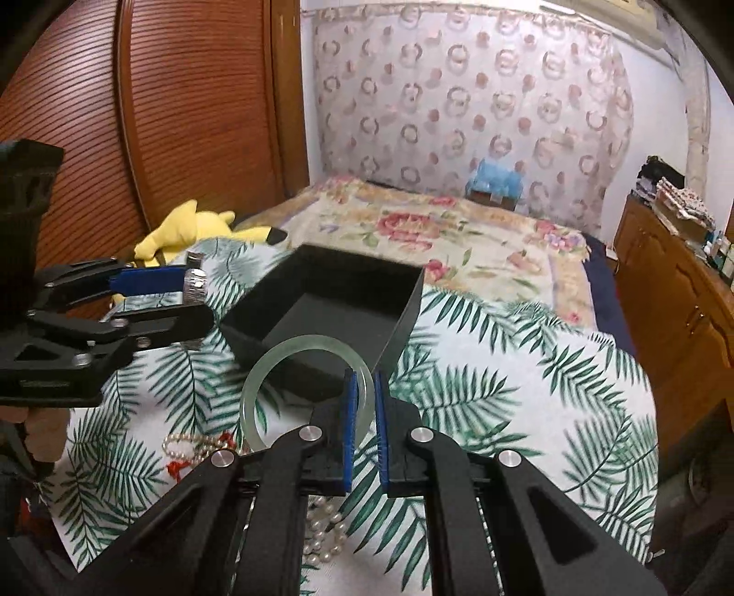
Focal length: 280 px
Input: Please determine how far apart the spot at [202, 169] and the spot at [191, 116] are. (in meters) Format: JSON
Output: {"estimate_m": 0.228}
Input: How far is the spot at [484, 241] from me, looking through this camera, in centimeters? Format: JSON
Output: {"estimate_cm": 97.8}
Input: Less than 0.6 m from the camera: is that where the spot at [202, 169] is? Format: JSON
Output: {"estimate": false}
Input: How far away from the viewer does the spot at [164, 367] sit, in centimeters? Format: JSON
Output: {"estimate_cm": 23.3}
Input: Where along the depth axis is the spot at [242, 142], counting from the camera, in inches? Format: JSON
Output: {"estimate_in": 38.5}
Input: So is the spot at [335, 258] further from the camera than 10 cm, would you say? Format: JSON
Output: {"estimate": true}
